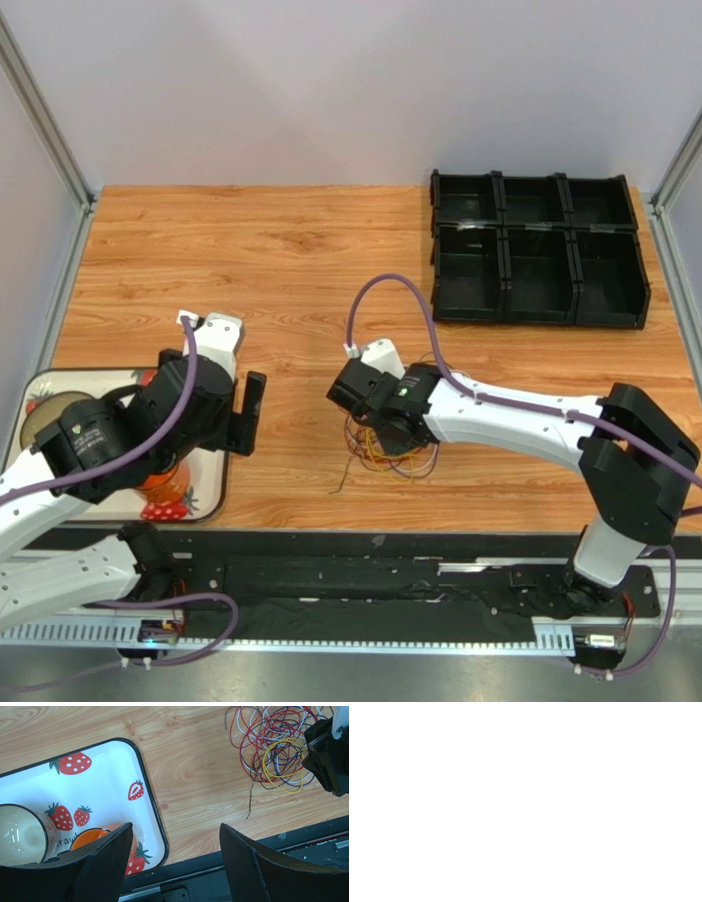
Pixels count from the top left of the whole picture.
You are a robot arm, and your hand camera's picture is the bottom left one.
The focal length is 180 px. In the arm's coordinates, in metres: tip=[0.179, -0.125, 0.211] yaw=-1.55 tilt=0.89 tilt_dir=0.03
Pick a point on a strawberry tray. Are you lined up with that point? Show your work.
Strawberry tray: pixel (154, 808)
Spot straight below the gripper: (178, 816)
Gap right in the image ≈ -0.045 m
Gap up in the image ≈ 0.016 m
Image right, in the arm's axes = (cos(yaw), sin(yaw)) = (cos(-1.55), sin(-1.55)) = (0.021, -1.000)
Image up, in the arm's axes = (-sin(yaw), cos(yaw)) = (1.000, 0.021)
Move = gap right × image right + gap up × image up = -0.045 × (0.021, -1.000) + 0.016 × (1.000, 0.021) = (0.015, 0.045) m
Target = tip + move = (0.179, -0.125) + (0.015, 0.045) = (0.194, -0.080) m
Distance to move = √(0.015² + 0.045²) = 0.047 m
Lined up (within 0.02 m)? 0.047 ≥ 0.02, so no
